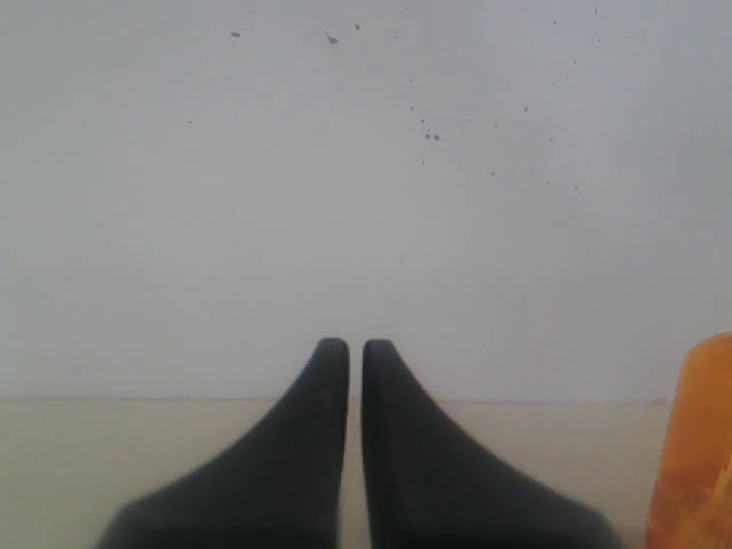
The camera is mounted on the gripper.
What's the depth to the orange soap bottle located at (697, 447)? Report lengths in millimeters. Approx. 423 mm
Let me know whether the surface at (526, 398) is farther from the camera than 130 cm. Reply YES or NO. NO
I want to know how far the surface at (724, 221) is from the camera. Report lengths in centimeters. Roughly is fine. Approx. 61 cm
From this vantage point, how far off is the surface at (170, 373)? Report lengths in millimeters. Approx. 663 mm
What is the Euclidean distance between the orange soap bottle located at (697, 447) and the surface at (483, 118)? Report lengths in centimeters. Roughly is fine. Approx. 34 cm
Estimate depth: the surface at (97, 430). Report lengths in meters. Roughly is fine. Approx. 0.63 m
